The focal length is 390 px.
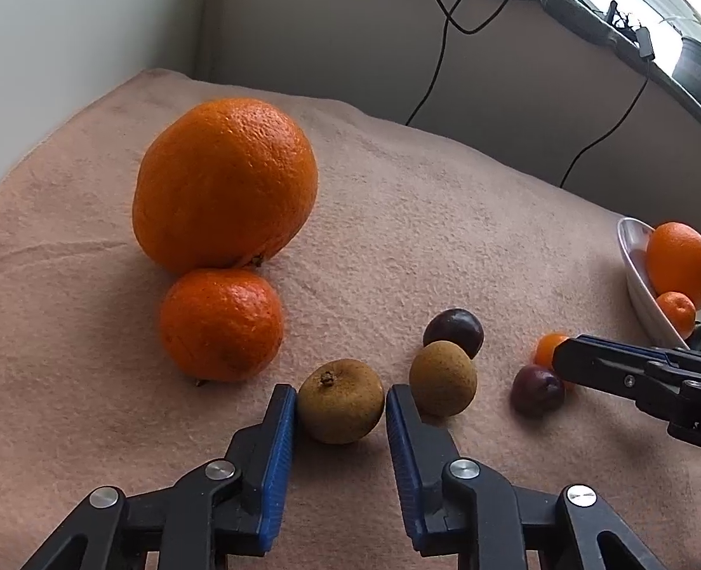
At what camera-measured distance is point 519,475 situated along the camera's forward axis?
0.127 metres

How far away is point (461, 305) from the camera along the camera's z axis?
0.184m

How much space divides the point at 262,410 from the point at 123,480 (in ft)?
0.169

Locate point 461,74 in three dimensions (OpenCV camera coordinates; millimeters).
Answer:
(128, -242, 389)

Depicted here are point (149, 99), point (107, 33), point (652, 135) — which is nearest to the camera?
point (107, 33)

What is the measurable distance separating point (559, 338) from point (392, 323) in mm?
82

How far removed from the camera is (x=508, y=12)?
332 mm

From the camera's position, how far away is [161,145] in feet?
0.363

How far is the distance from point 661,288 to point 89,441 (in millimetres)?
368

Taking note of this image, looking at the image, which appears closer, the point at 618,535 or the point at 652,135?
the point at 618,535

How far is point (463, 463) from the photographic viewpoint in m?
0.079

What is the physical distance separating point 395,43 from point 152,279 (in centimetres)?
37.1

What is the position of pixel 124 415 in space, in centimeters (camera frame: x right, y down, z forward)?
(-7.1, 4.1, 10.3)

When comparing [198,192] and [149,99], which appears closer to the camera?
[198,192]

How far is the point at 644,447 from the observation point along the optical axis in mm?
150

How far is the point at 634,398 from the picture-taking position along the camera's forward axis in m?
0.120

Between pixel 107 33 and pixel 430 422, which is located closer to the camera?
pixel 430 422

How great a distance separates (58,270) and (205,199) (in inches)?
3.16

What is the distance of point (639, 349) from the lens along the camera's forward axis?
0.487 ft

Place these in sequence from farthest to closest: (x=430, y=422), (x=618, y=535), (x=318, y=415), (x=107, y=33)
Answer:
(x=107, y=33) → (x=430, y=422) → (x=318, y=415) → (x=618, y=535)

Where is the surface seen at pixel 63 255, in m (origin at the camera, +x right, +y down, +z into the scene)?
(-0.123, -0.014, 0.134)

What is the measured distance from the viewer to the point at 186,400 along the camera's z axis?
0.376ft

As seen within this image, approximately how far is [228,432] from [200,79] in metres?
0.444
